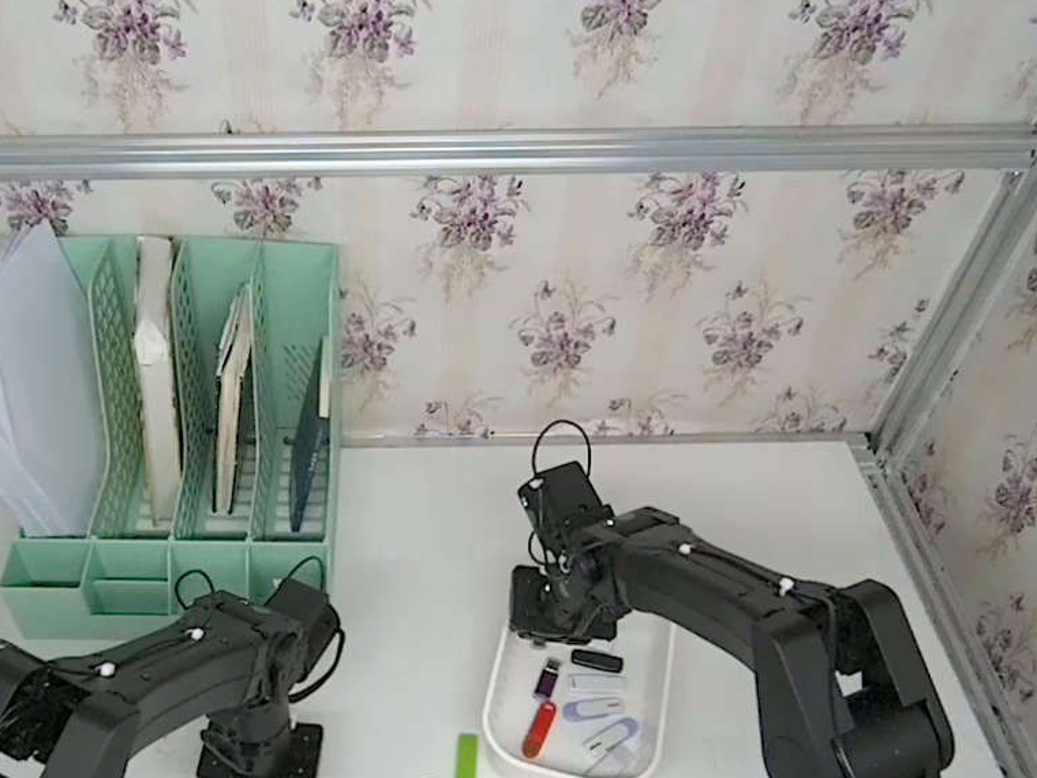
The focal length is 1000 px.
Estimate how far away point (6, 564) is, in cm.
100.9
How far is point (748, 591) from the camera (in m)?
0.646
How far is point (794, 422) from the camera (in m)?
1.271
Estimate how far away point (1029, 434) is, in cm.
103.7
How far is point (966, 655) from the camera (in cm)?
109.6
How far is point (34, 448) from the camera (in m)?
1.001
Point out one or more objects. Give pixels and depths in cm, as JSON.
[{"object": "lilac white usb drive", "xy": [625, 732], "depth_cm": 97.1}, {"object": "red usb stick", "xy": [534, 741], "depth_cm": 96.0}, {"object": "white paper stack", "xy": [17, 367], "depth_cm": 96.2}, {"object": "brown edge book", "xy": [232, 381], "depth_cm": 99.9}, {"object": "green desk file organizer", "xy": [213, 395], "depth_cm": 101.6}]
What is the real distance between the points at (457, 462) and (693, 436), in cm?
30.6
